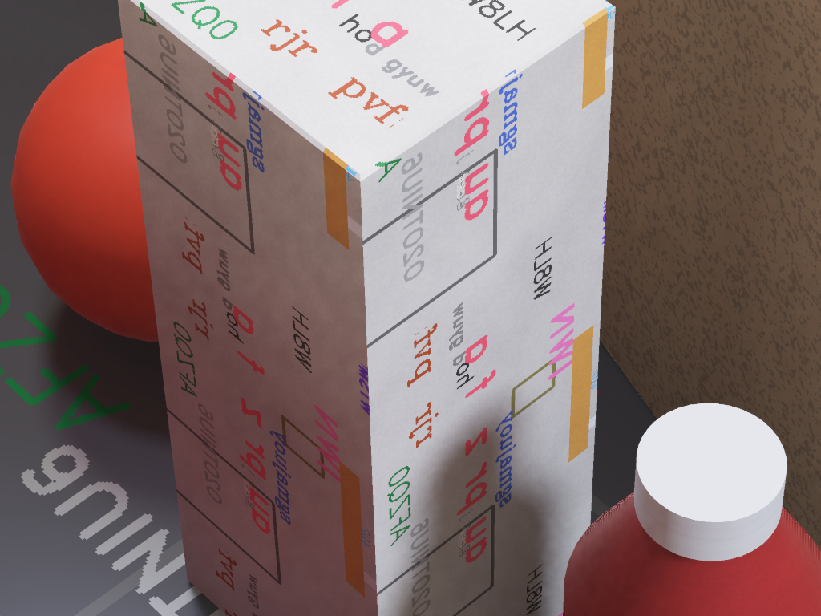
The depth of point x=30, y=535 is 0.791 metres.
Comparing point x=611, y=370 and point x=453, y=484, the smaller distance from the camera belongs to point x=453, y=484.
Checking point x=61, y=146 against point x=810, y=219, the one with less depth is point x=810, y=219.
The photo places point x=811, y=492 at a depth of 0.734 metres.
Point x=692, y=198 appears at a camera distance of 0.735 metres.
